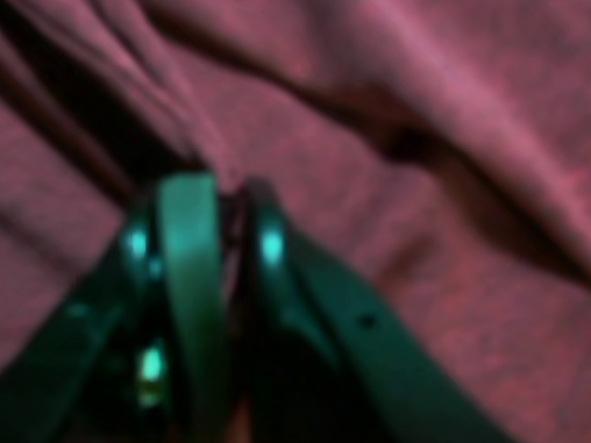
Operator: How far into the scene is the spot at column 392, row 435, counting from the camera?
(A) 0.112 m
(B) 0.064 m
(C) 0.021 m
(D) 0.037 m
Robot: (B) 0.064 m
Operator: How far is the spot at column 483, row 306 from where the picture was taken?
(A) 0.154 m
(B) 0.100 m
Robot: (A) 0.154 m
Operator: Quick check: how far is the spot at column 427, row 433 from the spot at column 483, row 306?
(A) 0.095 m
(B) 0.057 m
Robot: (A) 0.095 m
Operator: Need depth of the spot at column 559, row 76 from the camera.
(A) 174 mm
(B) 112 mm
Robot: (A) 174 mm
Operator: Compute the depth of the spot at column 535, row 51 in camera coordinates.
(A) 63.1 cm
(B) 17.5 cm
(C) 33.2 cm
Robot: (B) 17.5 cm
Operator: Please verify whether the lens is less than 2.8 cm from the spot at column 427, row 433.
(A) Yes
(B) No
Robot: (B) No
